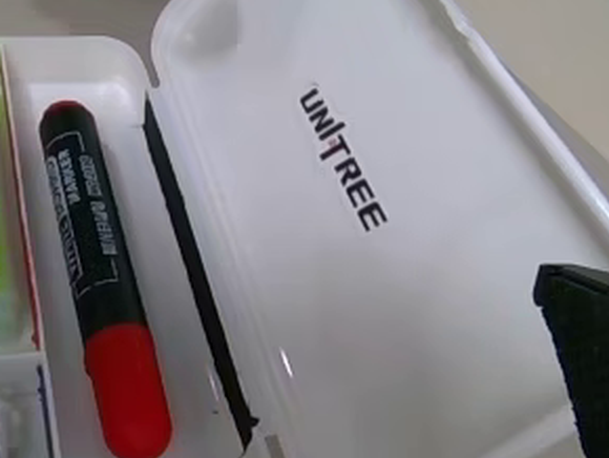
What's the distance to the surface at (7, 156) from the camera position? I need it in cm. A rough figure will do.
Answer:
26
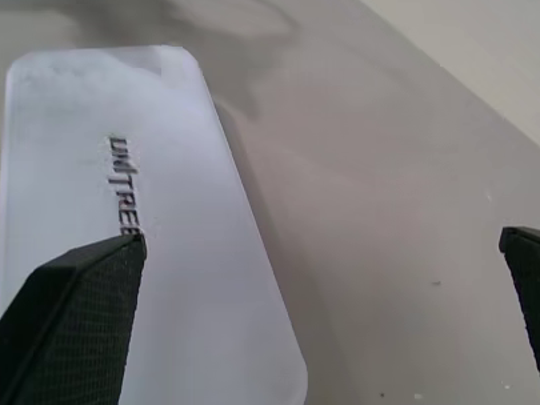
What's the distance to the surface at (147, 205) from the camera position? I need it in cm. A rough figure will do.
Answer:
19
